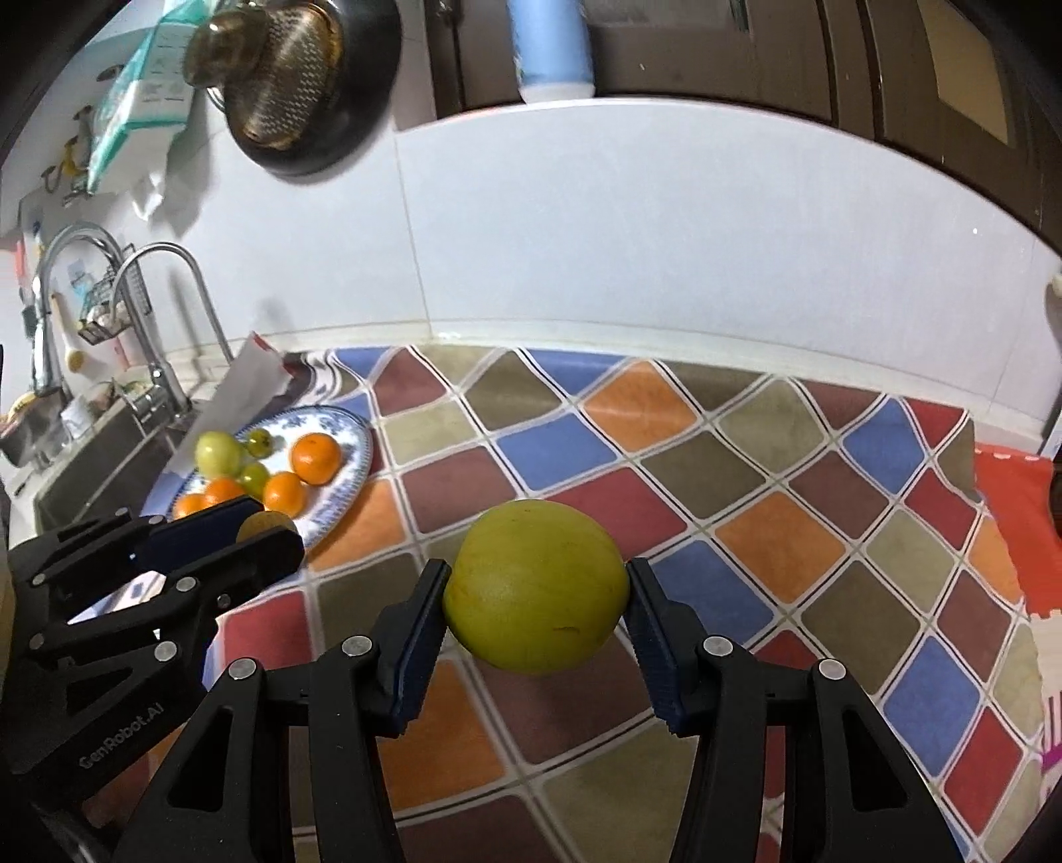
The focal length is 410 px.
Q1. Taking depth into account, what's the distance between the chrome tap at (204, 289) and the large yellow-green round fruit at (536, 587)? Use a full sentence.
A1. The segment joining the chrome tap and the large yellow-green round fruit has a length of 45.6 centimeters.

Q2. 3 centimeters of clearance, enough for the large yellow-green round fruit? Reply YES or NO.
A2. NO.

Q3. Hey, which is nearer the camera, the large yellow-green round fruit or the chrome tap? Use a full sentence.
A3. Between the large yellow-green round fruit and the chrome tap, the lens is nearest to the large yellow-green round fruit.

